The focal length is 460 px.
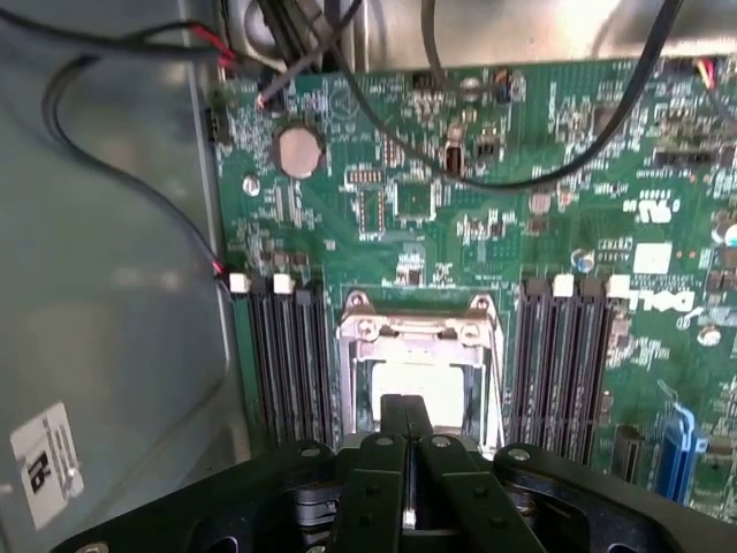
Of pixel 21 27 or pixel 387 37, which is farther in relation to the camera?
pixel 387 37

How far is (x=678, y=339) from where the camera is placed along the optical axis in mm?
191

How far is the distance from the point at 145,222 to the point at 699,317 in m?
0.223

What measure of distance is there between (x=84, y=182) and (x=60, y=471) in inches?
3.33

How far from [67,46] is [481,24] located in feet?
0.482

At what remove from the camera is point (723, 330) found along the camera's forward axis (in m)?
0.187

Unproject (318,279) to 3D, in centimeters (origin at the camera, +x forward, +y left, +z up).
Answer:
(21.3, 2.3, 0.1)

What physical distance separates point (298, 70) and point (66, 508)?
15.7 centimetres

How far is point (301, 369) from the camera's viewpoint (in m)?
0.225

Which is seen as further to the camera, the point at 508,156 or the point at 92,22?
the point at 508,156

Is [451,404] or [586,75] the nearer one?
[586,75]

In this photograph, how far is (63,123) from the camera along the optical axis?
0.126m

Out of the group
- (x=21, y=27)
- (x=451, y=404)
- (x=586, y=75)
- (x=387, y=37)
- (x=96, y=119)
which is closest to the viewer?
(x=21, y=27)

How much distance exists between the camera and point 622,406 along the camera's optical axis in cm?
20.5

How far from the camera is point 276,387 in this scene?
231mm

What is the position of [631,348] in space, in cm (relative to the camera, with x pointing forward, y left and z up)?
(19.6, -11.5, -2.9)

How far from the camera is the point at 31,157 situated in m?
0.118

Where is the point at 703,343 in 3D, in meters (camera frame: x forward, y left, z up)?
(0.190, -0.142, -0.026)

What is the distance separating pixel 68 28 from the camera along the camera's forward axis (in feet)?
0.431

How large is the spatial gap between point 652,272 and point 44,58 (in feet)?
0.725

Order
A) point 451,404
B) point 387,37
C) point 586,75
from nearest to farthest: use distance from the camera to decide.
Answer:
point 586,75 → point 387,37 → point 451,404

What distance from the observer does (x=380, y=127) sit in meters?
0.180

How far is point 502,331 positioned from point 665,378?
0.074 m
